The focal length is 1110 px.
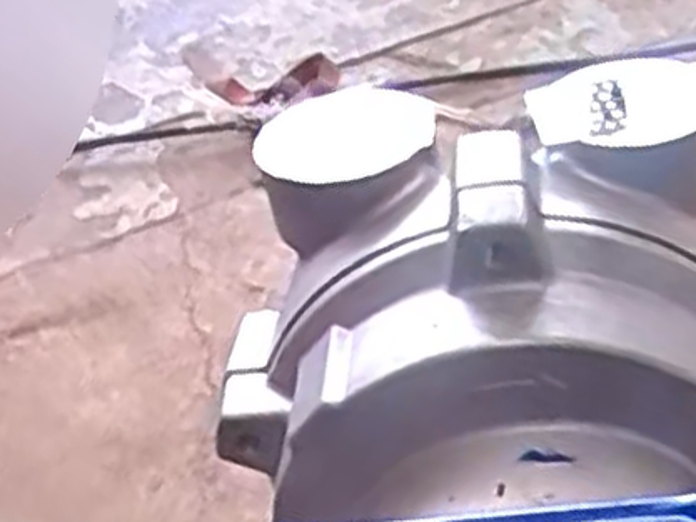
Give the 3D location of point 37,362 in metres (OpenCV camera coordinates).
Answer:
(-0.173, 0.059, 0.680)

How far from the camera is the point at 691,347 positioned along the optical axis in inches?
14.09

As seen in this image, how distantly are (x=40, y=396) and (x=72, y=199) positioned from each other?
18.8cm

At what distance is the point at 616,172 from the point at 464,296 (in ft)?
0.270

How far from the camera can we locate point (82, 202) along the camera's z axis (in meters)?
0.797

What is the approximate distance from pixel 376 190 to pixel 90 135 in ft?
1.625

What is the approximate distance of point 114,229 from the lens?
0.772 metres

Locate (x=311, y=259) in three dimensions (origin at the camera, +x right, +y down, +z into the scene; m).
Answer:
(-0.013, -0.001, 0.441)

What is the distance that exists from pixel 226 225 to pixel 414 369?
404 millimetres

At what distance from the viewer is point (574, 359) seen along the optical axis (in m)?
0.344

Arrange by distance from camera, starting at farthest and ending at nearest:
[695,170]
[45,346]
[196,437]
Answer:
[45,346]
[196,437]
[695,170]

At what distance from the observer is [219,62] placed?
2.955ft

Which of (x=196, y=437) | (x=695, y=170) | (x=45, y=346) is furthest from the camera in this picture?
(x=45, y=346)

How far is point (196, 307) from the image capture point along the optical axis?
68.5cm

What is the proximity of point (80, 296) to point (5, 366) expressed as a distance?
0.209ft

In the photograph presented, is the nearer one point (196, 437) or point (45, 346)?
point (196, 437)

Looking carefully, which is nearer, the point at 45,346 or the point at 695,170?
the point at 695,170

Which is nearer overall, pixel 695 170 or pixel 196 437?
pixel 695 170

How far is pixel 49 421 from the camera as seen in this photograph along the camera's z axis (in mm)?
644

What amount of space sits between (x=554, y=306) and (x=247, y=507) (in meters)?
0.261

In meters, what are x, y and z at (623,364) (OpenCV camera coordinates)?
(0.087, 0.033, 0.343)

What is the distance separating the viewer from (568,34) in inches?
33.78

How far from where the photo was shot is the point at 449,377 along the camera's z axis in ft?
1.170
